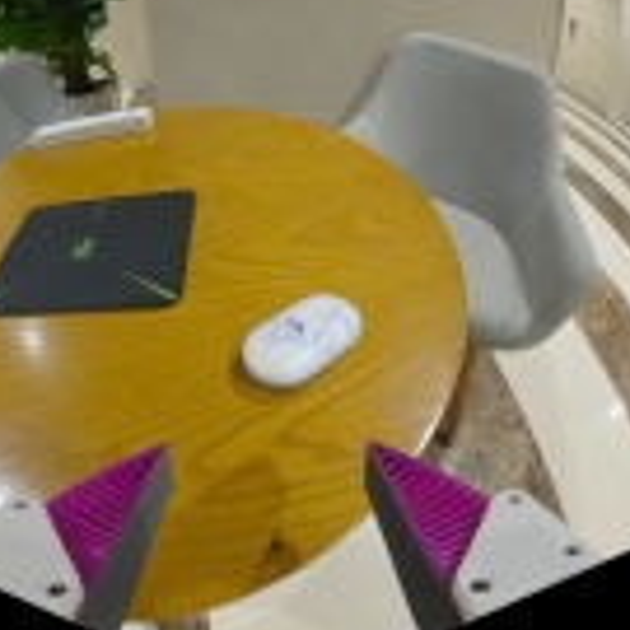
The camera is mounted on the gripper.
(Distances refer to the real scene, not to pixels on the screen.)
| Distance (the spot at (133, 175), the spot at (483, 529)) | 23 in |
| 3D distance between the spot at (585, 324) and the spot at (562, 81) | 239 in |
| the spot at (361, 553) depth (from camera) | 38 in |
